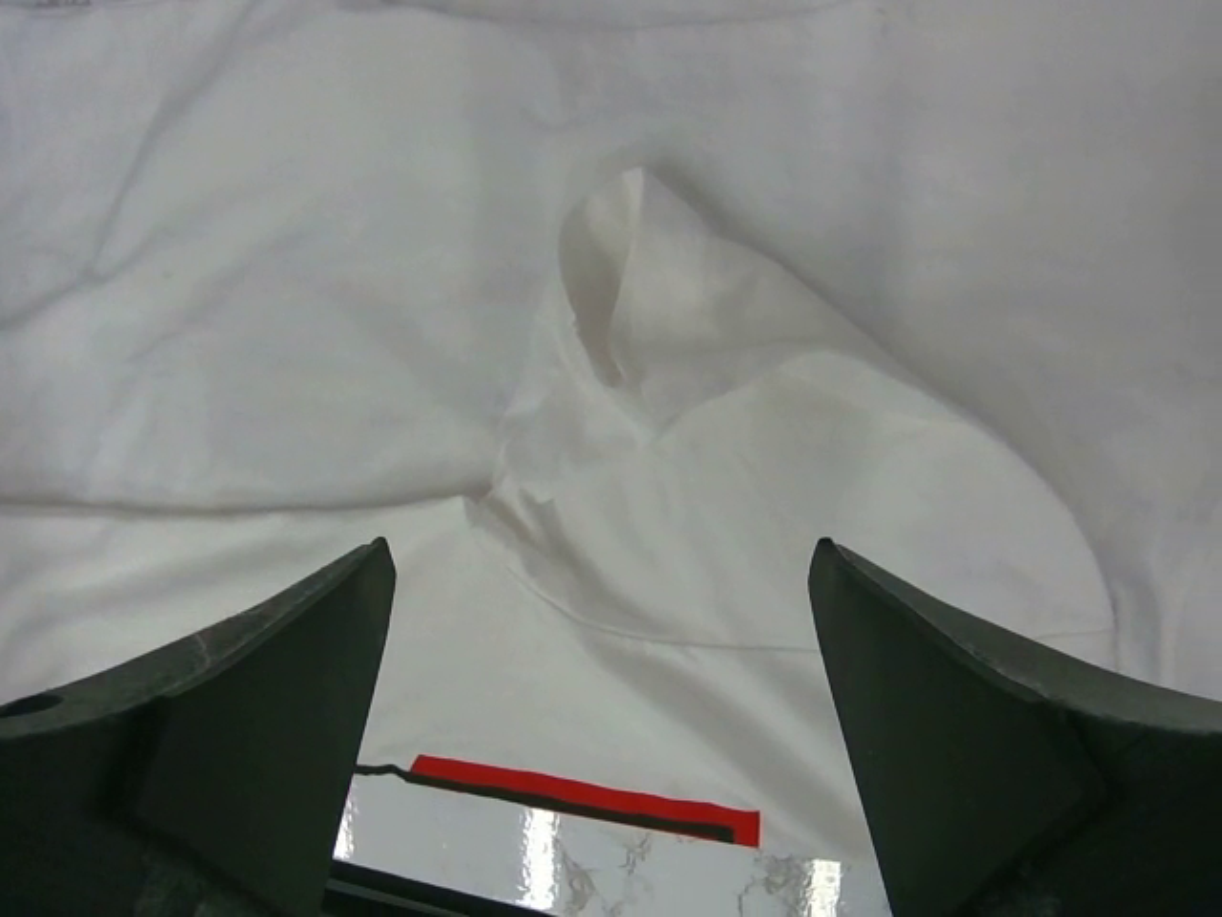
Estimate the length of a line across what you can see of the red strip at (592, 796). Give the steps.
True size ~ 16.1 cm
Opposite edges: (414, 761), (759, 830)
Size in pixels = sqrt((759 - 414)**2 + (830 - 761)**2) = 352 px
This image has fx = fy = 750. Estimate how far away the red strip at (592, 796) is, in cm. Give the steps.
Depth = focal length * true size / size in pixels = 750 * 16.1 / 352 = 34.3 cm
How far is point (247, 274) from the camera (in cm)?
31.9
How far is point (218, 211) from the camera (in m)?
0.317
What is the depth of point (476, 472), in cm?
31.2
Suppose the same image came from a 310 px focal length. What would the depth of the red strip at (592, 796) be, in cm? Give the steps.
Depth = focal length * true size / size in pixels = 310 * 16.1 / 352 = 14.2 cm
